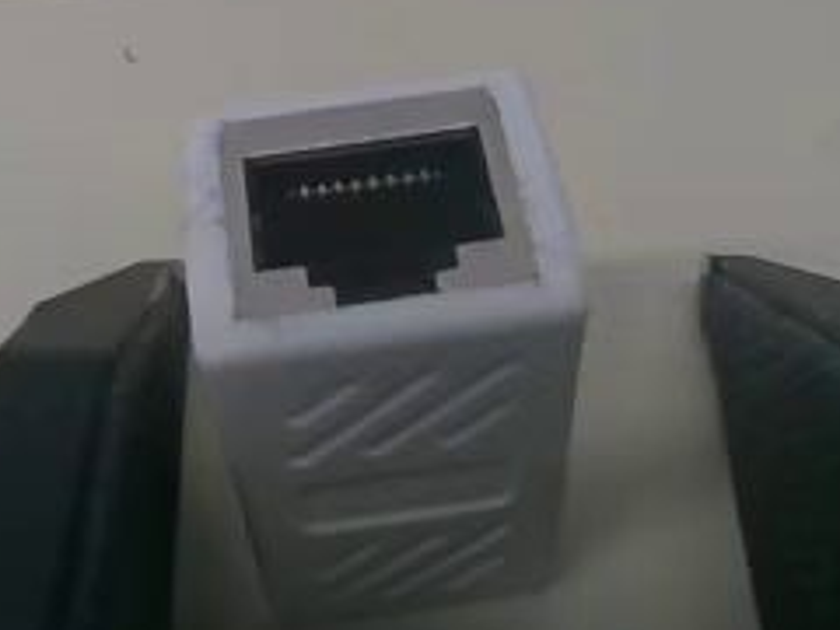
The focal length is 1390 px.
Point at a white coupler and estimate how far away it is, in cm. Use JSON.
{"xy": [383, 351], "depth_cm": 7.7}
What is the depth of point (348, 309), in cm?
7.8
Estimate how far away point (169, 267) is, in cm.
10.3
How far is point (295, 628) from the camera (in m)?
0.092
